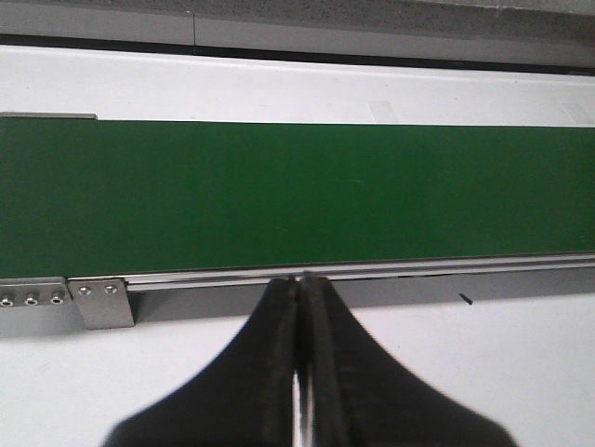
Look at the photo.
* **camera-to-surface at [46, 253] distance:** 11.7 inches
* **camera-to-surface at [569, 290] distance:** 16.8 inches
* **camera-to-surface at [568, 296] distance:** 16.6 inches
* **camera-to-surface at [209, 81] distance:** 21.6 inches
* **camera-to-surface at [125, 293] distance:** 12.1 inches
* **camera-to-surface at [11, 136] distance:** 14.1 inches
